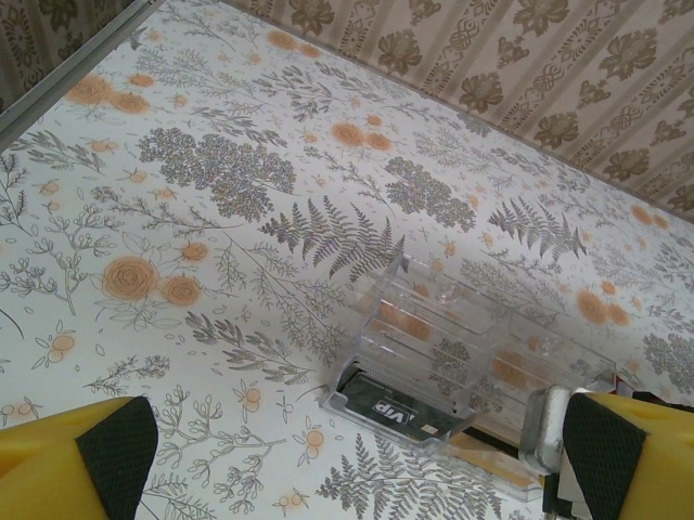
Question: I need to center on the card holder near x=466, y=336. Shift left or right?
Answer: right

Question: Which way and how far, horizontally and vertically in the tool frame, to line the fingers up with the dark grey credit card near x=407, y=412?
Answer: 40 millimetres to the right / 172 millimetres down

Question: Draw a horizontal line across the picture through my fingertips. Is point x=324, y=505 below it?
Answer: yep

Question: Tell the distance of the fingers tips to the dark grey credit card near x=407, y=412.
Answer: approx. 244 millimetres

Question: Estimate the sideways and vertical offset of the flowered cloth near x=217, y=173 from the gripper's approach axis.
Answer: 136 millimetres to the left / 34 millimetres down

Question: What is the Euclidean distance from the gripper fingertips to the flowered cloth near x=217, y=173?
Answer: approx. 374 millimetres

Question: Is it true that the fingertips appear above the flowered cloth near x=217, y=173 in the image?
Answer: nope

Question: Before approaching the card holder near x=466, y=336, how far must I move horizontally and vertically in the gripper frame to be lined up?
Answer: 114 millimetres to the right / 182 millimetres down

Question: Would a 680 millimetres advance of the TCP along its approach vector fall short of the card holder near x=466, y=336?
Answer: nope

